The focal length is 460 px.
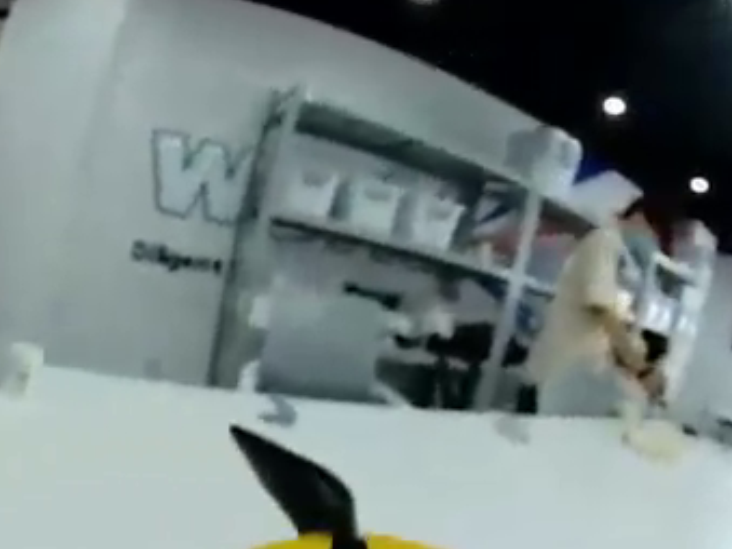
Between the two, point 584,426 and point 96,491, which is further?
point 584,426

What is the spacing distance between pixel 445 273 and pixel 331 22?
1.886 m

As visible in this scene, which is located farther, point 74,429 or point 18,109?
point 18,109

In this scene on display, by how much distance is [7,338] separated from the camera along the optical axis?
180.4 centimetres

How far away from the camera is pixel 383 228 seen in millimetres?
2349

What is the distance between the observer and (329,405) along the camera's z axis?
1.018 metres

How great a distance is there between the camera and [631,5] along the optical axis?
2008mm

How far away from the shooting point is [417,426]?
1004 mm

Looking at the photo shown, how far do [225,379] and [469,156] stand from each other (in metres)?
1.797

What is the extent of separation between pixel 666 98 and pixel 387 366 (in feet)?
9.183

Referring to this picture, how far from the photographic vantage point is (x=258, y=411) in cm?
86.2

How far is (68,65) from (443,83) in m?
2.419

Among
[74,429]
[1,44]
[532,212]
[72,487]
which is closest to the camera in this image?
[72,487]

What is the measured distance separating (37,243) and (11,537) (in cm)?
207.5

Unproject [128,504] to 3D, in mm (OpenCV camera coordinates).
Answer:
(-274, 258, 429)

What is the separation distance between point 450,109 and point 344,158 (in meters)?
0.936

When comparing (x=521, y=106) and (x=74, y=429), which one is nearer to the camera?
(x=74, y=429)

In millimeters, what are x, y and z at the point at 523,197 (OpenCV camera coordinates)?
(1002, -506, 2796)

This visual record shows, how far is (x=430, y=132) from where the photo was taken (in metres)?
3.065

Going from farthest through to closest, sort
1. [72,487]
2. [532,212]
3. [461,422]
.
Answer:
[532,212], [461,422], [72,487]

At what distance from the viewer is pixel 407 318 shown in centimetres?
274.4

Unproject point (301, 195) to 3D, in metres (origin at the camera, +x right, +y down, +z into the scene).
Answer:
(-0.304, -0.378, 2.157)

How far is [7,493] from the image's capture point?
13.80 inches
